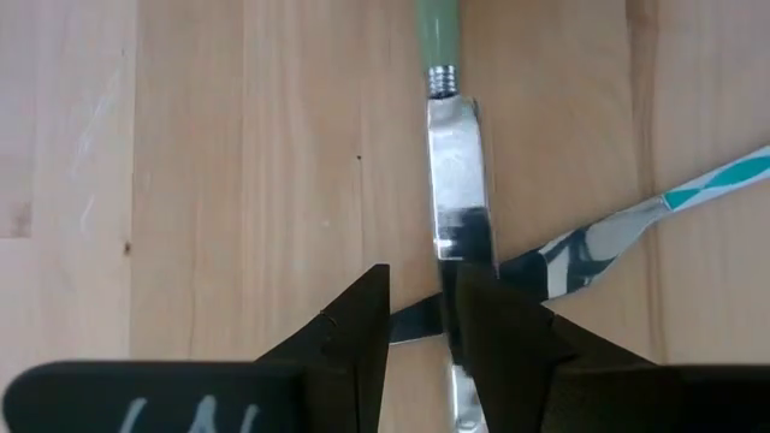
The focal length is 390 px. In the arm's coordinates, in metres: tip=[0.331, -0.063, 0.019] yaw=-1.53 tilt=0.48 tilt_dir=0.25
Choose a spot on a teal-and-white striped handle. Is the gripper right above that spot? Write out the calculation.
Teal-and-white striped handle: pixel (710, 181)
Going straight down, the gripper lands at: (425, 284)
Offset right in the image ≈ 0.091 m
Offset up in the image ≈ 0.033 m
Image right, in the arm's axes = (cos(yaw), sin(yaw)) = (cos(-1.53), sin(-1.53)) = (0.041, -0.999)
Image up, in the arm's axes = (-sin(yaw), cos(yaw)) = (0.999, 0.041)
Move = offset right × image right + offset up × image up = 0.091 × (0.041, -0.999) + 0.033 × (0.999, 0.041) = (0.037, -0.090) m
Target = tip + move = (0.331, -0.063) + (0.037, -0.090) = (0.368, -0.153) m
Distance to move = √(0.037² + (-0.090)²) = 0.097 m
Lined up (within 0.02 m)? 0.097 ≥ 0.02, so no
